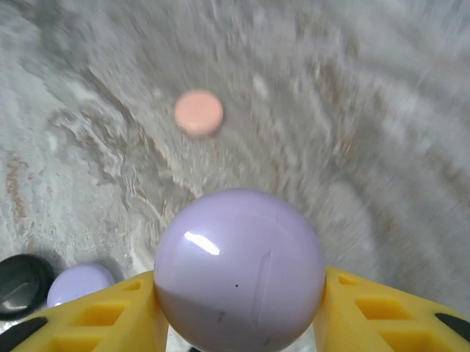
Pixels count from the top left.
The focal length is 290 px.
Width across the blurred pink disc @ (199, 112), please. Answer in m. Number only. 0.049
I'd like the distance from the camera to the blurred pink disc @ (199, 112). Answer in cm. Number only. 28.4
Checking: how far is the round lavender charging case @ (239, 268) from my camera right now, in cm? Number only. 7.3
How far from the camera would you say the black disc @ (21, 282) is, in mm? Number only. 217
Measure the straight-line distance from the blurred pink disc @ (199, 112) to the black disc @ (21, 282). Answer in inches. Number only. 8.0
